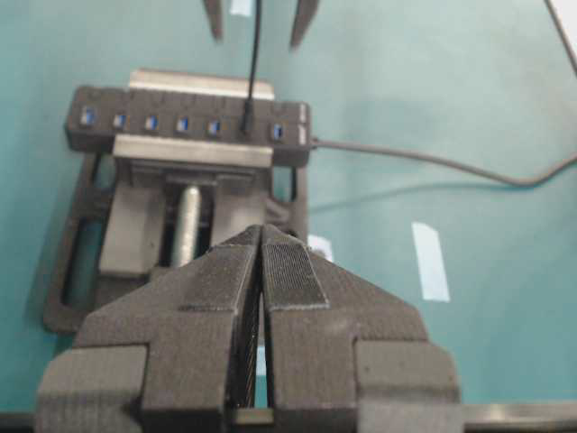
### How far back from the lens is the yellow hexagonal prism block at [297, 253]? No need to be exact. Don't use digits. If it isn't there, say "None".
None

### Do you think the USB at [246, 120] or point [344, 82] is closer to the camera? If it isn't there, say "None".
the USB at [246, 120]

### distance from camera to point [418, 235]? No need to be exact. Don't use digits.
forty centimetres

